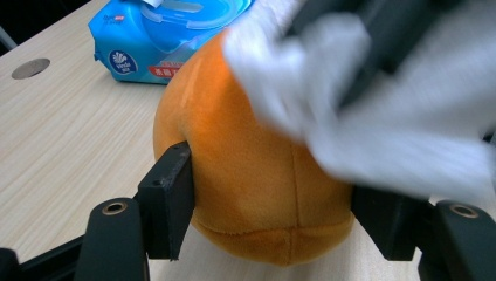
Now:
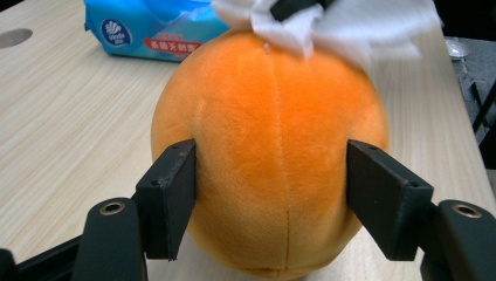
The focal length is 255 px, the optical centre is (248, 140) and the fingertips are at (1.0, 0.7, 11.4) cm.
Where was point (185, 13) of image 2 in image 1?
[185, 42]
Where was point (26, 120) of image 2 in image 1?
[42, 149]
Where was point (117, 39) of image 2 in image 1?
[124, 67]
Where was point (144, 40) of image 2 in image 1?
[148, 68]
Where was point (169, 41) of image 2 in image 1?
[171, 68]
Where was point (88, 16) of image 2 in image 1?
[96, 48]
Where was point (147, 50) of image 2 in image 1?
[152, 77]
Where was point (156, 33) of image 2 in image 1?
[159, 61]
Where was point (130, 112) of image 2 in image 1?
[137, 139]
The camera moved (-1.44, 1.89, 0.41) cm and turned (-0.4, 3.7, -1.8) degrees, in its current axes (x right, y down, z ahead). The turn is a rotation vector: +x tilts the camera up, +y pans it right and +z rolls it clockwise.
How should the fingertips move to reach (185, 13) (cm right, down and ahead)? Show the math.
In image 1: (185, 42)
Lens distortion: small
With the camera's turn undone = (185, 42) rotated by (0.4, -3.7, 1.8) degrees = (170, 36)
Disparity in y = 36 - 13 = 23 px
Pixels from centre = 36 - 140 = -104 px
Depth = (focal length · move down - pixels from centre · move ahead) / disparity = (255 · 1.89 - (-104) · 0.41) / 23 = (481.95 - (-42.64)) / 23 = 524.59 / 23 = 22.8 cm
Right of the camera = (x - centre x) · depth / focal length = (185 - 248) · 22.8 / 255 = -5.6 cm
Down from the camera = (y - centre y) · depth / focal length = (13 - 140) · 22.8 / 255 = -11.4 cm
From the fingertips = (right, down, depth) - fingertips = (-5.6, -11.4, 22.8) - (1.0, 0.7, 11.4) = (-6.6, -12.1, 11.4) cm
Would closing now pinch that exact spot? no
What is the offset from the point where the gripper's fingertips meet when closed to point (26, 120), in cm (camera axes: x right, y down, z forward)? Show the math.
In image 1: (42, 149)
Lens distortion: small
With the camera's turn undone = (42, 149) rotated by (0.4, -3.7, 1.8) degrees = (13, 141)
Disparity in y = 141 - 120 = 21 px
Pixels from centre = 141 - 140 = 1 px
Depth = (focal length · move down - pixels from centre · move ahead) / disparity = (255 · 1.89 - 1 · 0.41) / 21 = (481.95 - 0.41) / 21 = 481.54 / 21 = 22.9 cm
Right of the camera ≈ -20.2 cm
Down from the camera ≈ -1.9 cm
From the fingertips = (right, down, depth) - fingertips = (-20.2, -1.9, 22.9) - (1.0, 0.7, 11.4) = (-21.2, -2.6, 11.5) cm
Would closing now pinch that exact spot? no
